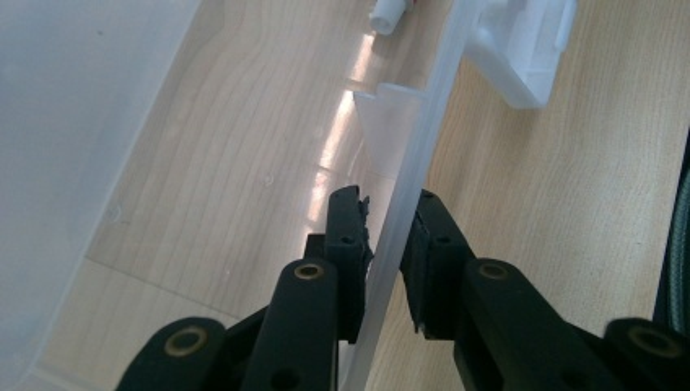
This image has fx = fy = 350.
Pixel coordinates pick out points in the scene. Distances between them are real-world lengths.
I want to know how far the spot at pixel (658, 220) is from the spot at pixel (199, 131).
23 centimetres

what depth is the spot at pixel (658, 220) at
16 centimetres

Which is the more faraway one, the spot at pixel (432, 267) or the spot at pixel (253, 248)?
The spot at pixel (253, 248)

Along the viewing direction, how far away is the spot at pixel (72, 126)?
21 centimetres

Between the spot at pixel (244, 173) and the spot at pixel (432, 267), what's the distance?
14 centimetres

